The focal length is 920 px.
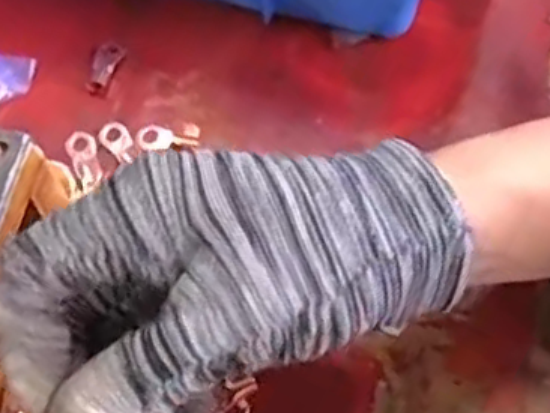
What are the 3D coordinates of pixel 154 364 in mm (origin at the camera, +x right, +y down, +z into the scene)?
(-30, 39, 226)

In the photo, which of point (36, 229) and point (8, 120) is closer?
point (36, 229)

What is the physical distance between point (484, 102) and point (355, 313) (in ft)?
0.513

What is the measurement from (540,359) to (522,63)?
121mm

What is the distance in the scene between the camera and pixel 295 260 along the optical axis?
0.745 feet

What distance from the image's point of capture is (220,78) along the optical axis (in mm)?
373

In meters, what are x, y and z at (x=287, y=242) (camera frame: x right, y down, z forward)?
(0.003, 0.009, 0.228)

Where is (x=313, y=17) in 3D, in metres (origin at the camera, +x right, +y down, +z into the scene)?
(0.015, -0.075, 0.375)

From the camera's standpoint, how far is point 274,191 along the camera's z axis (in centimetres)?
23.2

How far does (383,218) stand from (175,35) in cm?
18.2

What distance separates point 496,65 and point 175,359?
203 millimetres

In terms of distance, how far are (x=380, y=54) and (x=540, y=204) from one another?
13.8 centimetres

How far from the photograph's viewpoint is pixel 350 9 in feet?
1.185

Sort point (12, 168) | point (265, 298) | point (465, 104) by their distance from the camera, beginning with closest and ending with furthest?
point (265, 298) → point (12, 168) → point (465, 104)

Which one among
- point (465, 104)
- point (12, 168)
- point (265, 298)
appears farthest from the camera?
point (465, 104)

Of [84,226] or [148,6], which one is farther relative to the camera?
[148,6]

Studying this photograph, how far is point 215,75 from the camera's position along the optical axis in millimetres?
374

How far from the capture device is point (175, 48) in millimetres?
382

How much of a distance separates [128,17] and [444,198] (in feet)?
0.674

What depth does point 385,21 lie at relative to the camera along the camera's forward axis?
0.362 meters

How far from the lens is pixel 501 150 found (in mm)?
257

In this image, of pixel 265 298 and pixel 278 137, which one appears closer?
pixel 265 298

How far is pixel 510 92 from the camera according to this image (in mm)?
361
